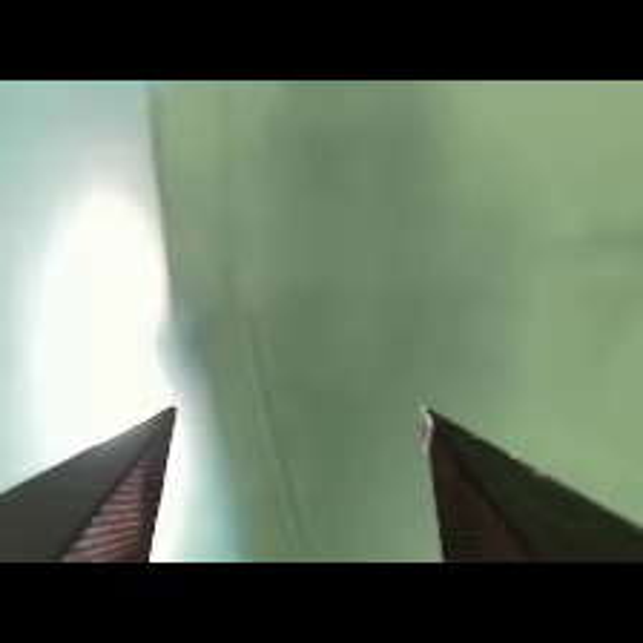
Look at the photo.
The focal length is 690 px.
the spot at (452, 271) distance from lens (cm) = 28.0
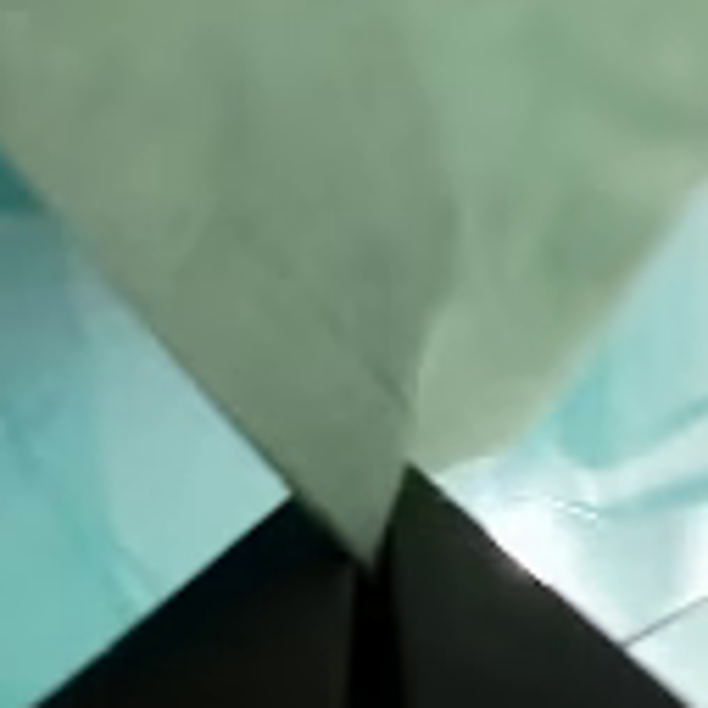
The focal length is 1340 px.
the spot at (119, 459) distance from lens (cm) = 27.0
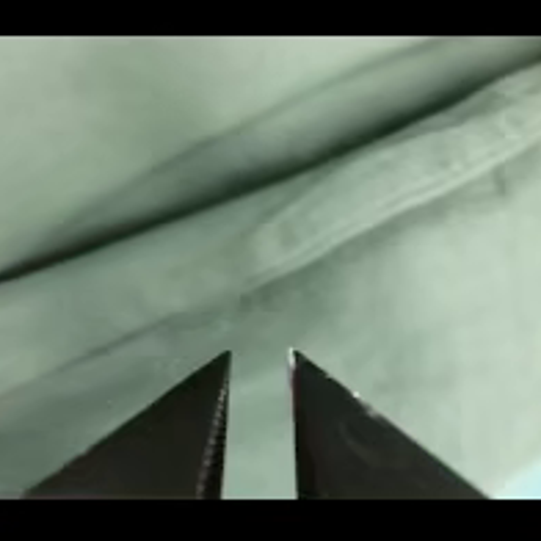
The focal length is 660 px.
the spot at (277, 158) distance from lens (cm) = 20.2
